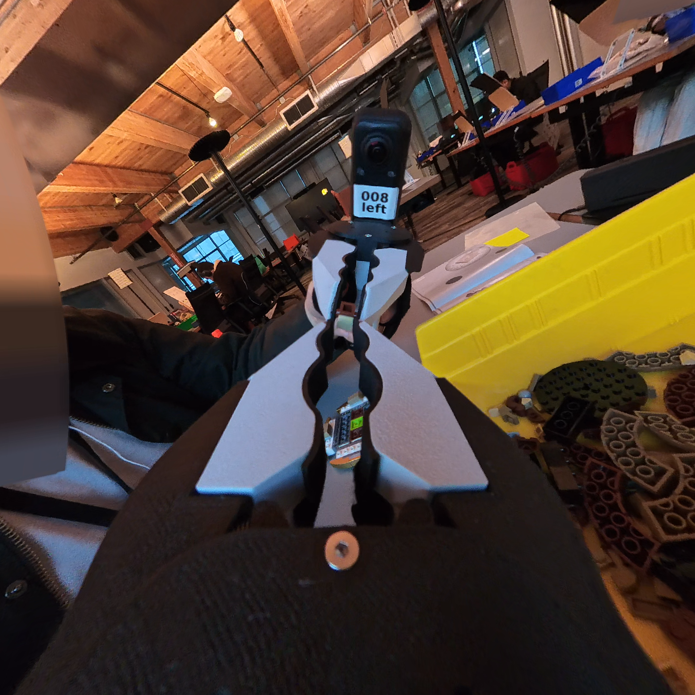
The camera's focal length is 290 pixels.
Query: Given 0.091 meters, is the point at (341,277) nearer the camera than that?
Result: No.
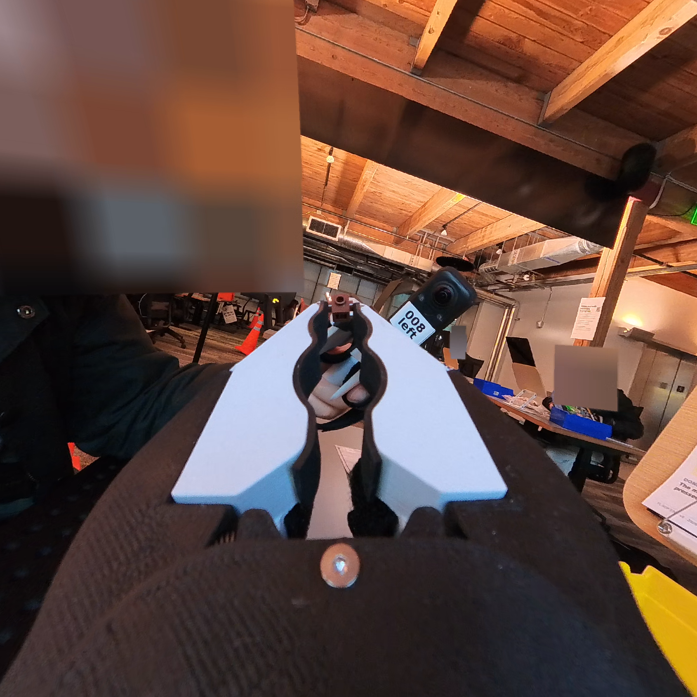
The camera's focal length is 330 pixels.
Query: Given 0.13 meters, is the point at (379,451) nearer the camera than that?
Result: Yes.
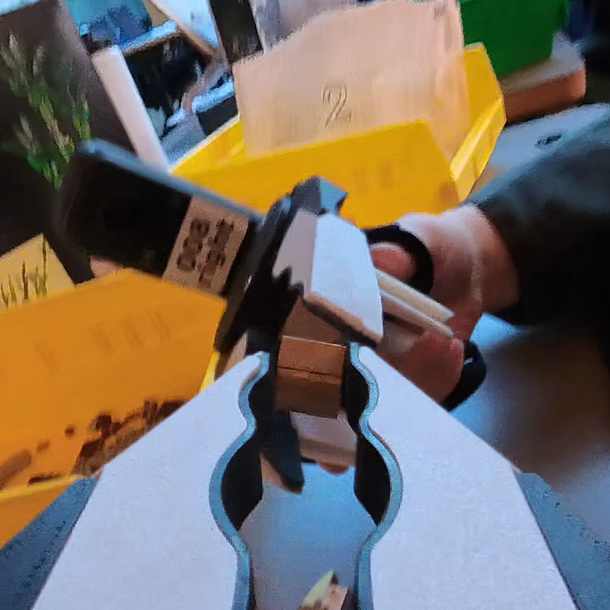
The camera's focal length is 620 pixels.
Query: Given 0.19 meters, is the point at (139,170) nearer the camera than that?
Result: No.
